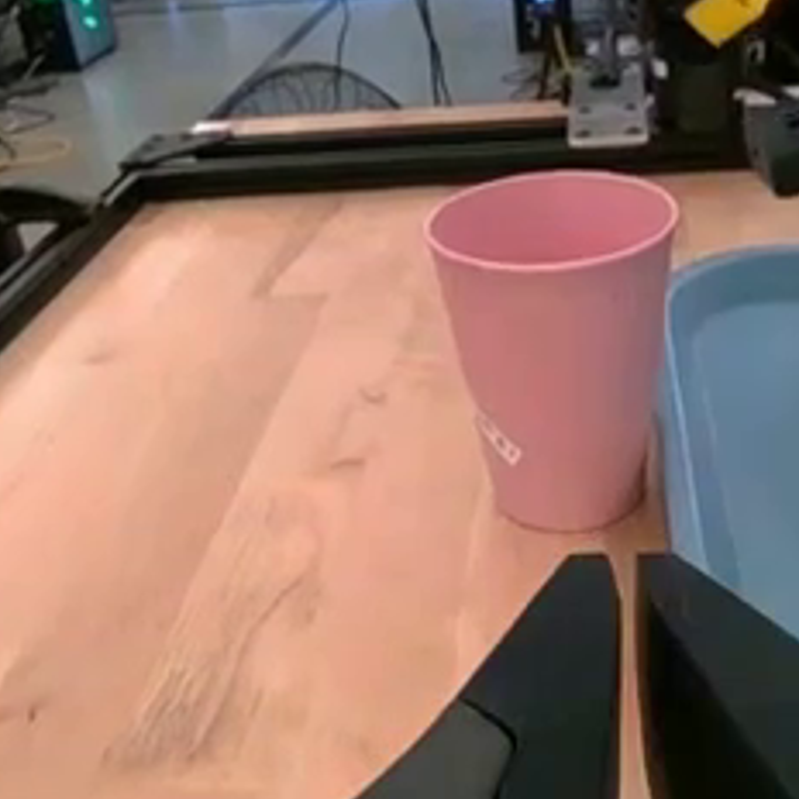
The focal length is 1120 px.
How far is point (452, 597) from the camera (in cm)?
37.3
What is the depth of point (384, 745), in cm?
32.0
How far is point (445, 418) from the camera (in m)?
0.473
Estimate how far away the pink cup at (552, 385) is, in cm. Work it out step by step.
True size ~ 12.4 cm
Edges: (552, 173), (552, 528)
Size in the image = 528 - 173 = 355 px
Distance = focal length * true size / size in the image = 1120 * 12.4 / 355 = 39.1 cm
